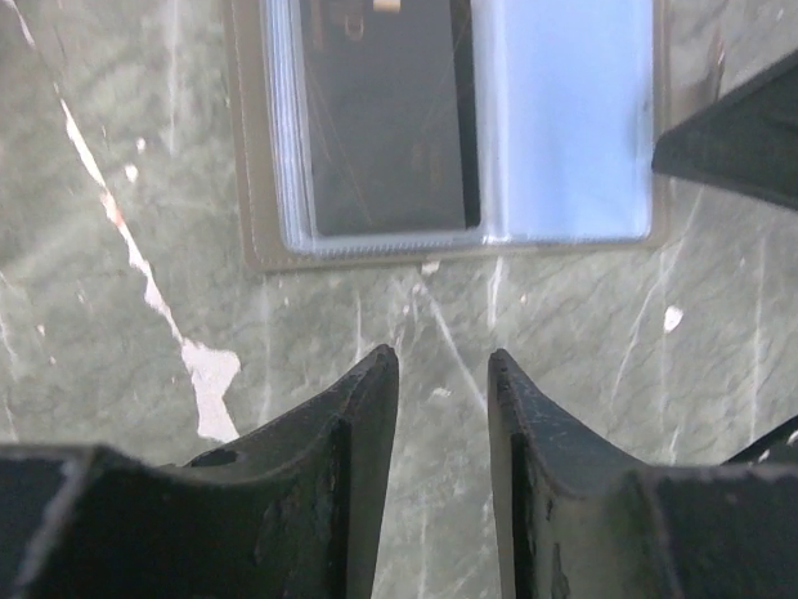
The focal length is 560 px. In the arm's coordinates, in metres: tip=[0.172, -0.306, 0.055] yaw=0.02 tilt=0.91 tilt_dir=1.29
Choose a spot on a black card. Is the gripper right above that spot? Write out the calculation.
Black card: at (388, 44)
Going straight down, the gripper lands at: (398, 339)
Offset right in the picture ≈ -0.005 m
Offset up in the picture ≈ 0.099 m
Picture right, in the arm's axes = (cos(yaw), sin(yaw)) = (cos(0.02), sin(0.02)) = (1.000, 0.020)
Picture up, in the arm's axes = (-sin(yaw), cos(yaw)) = (-0.020, 1.000)
Move = offset right × picture right + offset up × picture up = -0.005 × (1.000, 0.020) + 0.099 × (-0.020, 1.000) = (-0.007, 0.099) m
New position = tip + move = (0.172, -0.306) + (-0.007, 0.099) = (0.165, -0.207) m
Length of the move = √((-0.007)² + 0.099²) = 0.099 m
Lined up (within 0.02 m)? 0.099 ≥ 0.02, so no
